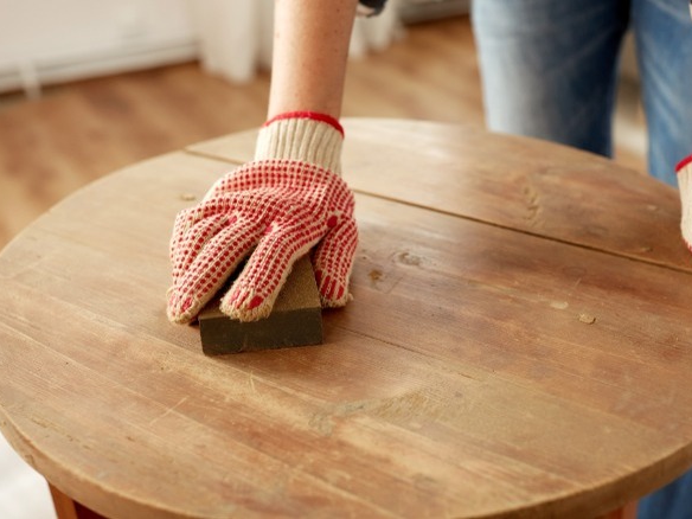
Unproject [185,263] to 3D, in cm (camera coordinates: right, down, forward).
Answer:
(-13, 0, 69)

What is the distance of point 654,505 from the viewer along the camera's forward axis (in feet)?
3.46

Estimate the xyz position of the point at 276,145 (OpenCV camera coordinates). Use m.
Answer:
(-0.06, -0.10, 0.79)

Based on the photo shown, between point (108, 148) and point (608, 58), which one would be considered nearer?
point (608, 58)

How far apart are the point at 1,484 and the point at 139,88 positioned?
1.68m

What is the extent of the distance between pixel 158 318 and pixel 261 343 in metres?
0.10

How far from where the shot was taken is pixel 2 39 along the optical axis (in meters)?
2.66

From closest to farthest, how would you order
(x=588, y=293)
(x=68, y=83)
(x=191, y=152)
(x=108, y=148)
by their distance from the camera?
(x=588, y=293) < (x=191, y=152) < (x=108, y=148) < (x=68, y=83)

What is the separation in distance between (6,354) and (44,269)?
0.42 ft

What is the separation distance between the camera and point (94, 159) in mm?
2352

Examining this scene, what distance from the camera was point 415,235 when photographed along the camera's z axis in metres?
0.83

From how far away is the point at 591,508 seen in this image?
0.55 m

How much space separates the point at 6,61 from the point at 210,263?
7.56 feet

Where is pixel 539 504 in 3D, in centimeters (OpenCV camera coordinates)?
(12, 15, 53)

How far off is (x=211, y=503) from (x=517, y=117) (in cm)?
76

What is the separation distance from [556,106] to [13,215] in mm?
1442

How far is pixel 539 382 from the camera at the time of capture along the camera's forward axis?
2.07 feet

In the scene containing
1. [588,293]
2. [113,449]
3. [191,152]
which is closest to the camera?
[113,449]

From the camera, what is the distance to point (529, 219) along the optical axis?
842 mm

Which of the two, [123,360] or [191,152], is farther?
[191,152]

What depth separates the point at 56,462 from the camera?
58 centimetres

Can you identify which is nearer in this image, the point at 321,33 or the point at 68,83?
the point at 321,33

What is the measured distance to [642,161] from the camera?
2.20 m
